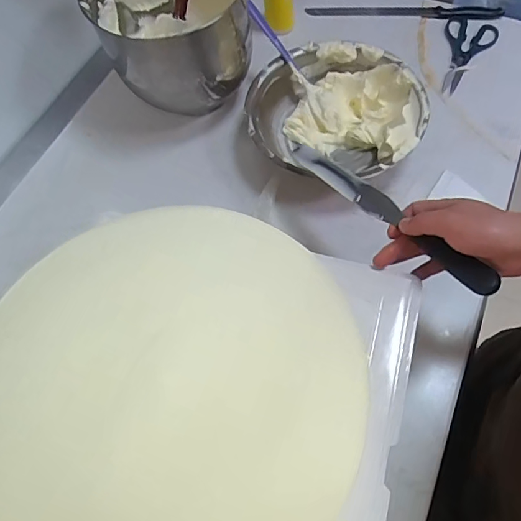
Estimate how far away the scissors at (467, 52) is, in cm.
84.9
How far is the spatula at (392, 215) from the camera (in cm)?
53.3
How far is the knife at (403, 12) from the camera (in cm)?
90.7
